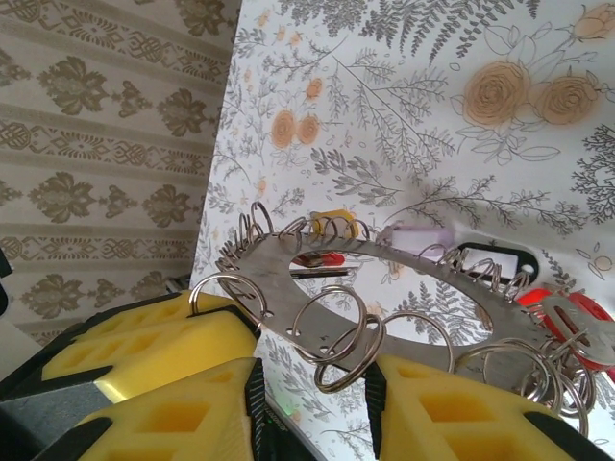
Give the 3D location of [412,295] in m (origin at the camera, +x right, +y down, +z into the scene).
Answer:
(0.075, 0.047, 0.273)

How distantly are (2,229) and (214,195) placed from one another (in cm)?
25.7

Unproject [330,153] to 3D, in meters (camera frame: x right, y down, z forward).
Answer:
(0.018, -0.070, 0.341)

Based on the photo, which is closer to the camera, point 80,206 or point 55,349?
point 55,349

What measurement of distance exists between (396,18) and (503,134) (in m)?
0.133

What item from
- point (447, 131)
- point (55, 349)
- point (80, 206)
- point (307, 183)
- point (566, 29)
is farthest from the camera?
point (80, 206)

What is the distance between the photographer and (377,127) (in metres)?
0.302

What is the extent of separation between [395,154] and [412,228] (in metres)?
0.059

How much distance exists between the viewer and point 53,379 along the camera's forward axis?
10.4cm

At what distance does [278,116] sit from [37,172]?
31.2 cm

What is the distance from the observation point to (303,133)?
370 mm

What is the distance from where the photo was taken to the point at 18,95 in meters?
0.424

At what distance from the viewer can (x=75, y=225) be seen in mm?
503

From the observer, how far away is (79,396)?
0.320 ft

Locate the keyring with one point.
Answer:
[275,300]

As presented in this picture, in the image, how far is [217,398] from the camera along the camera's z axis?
7.1 cm

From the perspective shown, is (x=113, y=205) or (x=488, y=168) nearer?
(x=488, y=168)

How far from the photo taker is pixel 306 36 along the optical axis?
0.371 m
